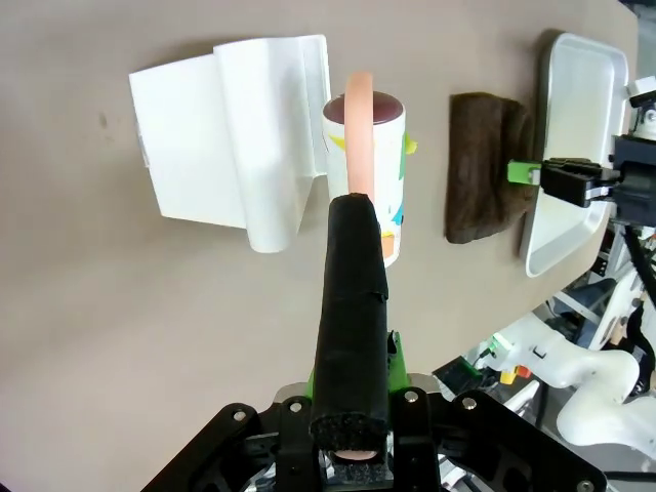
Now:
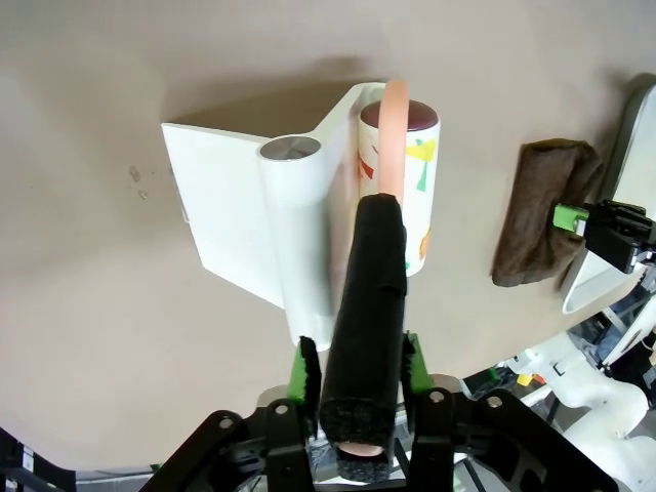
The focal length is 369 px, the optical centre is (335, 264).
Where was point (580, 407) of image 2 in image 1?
[570, 385]
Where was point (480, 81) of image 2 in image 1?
[398, 35]
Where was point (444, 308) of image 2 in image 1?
[407, 272]
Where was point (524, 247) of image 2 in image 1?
[471, 198]
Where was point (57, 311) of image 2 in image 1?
[21, 281]
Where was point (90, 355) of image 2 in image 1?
[53, 339]
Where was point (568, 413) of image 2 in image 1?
[559, 396]
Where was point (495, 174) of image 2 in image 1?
[429, 123]
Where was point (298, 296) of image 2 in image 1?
[255, 179]
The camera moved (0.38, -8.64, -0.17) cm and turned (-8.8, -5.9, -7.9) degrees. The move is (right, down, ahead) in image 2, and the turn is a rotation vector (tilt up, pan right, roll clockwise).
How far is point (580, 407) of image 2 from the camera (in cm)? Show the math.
In image 1: (570, 385)
Lens distortion: too large to triangulate
Estimated depth ≈ 72.2 cm
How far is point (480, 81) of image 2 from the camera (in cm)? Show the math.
In image 1: (398, 35)
Lens distortion: too large to triangulate
Estimated depth ≈ 22.5 cm
